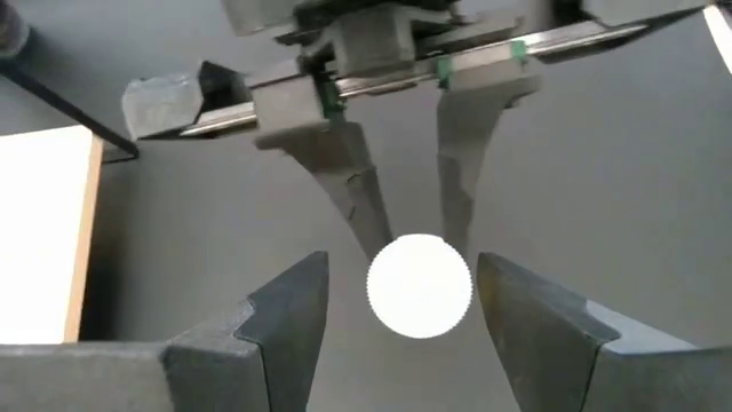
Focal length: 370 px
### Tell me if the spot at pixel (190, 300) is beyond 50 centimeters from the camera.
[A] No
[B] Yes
A

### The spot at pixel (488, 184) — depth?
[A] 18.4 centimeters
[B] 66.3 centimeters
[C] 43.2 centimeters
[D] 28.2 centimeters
D

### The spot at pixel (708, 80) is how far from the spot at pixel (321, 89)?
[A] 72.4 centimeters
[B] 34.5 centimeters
B

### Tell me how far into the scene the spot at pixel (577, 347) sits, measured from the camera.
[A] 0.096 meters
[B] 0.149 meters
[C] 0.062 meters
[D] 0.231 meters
C

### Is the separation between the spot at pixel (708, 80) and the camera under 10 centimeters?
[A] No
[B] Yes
A

